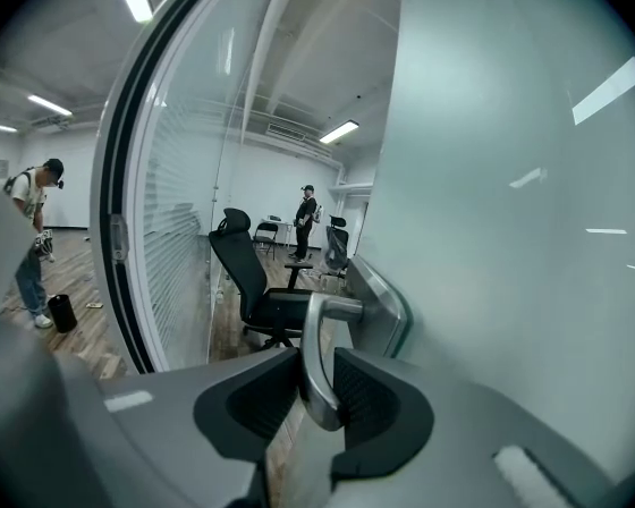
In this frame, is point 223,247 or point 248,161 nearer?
point 223,247

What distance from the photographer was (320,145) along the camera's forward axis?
3728 mm

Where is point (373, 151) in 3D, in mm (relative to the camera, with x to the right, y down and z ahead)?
(1277, -2360, 3507)

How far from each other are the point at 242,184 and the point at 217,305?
300.0 cm

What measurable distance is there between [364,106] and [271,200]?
272.7cm

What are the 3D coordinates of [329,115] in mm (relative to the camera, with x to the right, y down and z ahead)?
(234, -2756, 2876)

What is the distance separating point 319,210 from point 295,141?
1.75 metres

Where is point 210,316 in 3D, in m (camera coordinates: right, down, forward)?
(-0.885, 0.511, 1.215)

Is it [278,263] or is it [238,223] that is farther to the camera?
[278,263]

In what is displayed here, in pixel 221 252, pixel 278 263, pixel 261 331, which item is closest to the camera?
pixel 221 252

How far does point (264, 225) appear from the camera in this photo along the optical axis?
2990 mm

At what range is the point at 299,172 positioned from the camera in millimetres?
3984

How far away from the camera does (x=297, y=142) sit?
11.554 ft

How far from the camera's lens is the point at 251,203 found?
3.72m

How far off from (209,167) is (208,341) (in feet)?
3.80

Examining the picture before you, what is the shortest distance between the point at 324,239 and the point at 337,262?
1.396ft

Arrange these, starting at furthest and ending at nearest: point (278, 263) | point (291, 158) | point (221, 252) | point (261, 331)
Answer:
point (291, 158)
point (278, 263)
point (261, 331)
point (221, 252)

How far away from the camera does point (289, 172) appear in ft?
12.79

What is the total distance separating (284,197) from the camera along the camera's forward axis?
3991mm

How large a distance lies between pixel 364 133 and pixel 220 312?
4063mm

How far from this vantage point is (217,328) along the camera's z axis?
123.1 cm

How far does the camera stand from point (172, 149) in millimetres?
308
